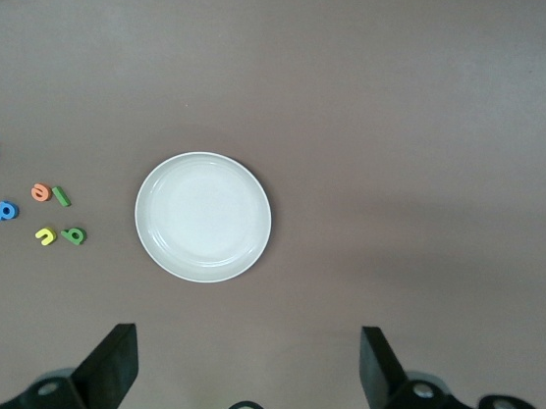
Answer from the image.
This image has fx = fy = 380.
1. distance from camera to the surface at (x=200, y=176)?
56.0 centimeters
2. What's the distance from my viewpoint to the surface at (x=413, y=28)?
50.4 centimeters
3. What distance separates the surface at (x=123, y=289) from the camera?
61.6 centimeters
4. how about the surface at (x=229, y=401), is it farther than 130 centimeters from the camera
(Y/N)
N
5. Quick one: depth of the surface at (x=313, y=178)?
56.0 centimeters
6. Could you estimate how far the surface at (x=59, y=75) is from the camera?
53.2 centimeters
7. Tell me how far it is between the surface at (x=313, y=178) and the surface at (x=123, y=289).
35.3 centimeters
